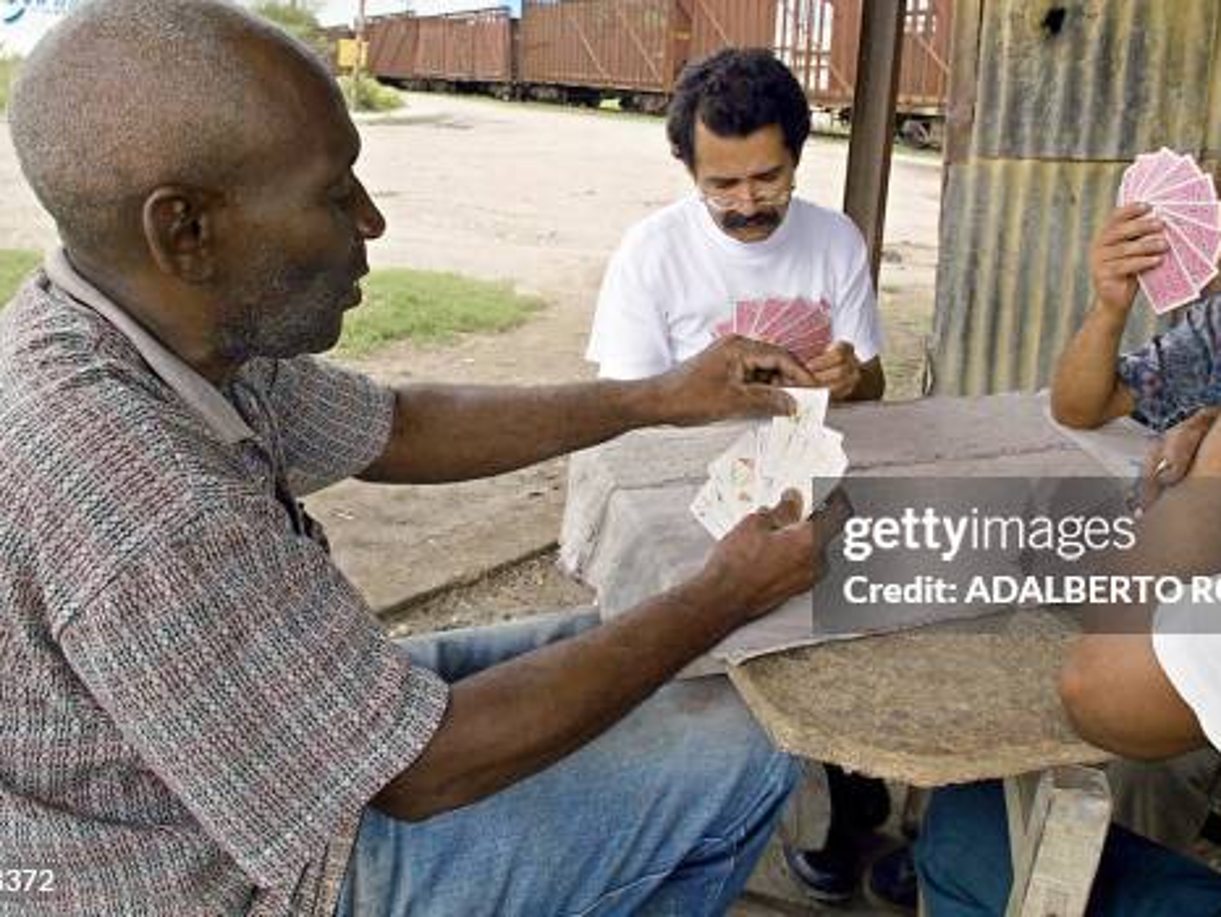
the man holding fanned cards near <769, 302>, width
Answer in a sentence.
The width of the man holding fanned cards near <769, 302> is 0.38 m.
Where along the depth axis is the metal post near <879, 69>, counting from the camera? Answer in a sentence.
Relative to the camera, the metal post near <879, 69> sits at a depth of 2.75 m.
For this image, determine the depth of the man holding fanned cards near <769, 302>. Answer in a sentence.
The man holding fanned cards near <769, 302> is at a depth of 2.00 m.
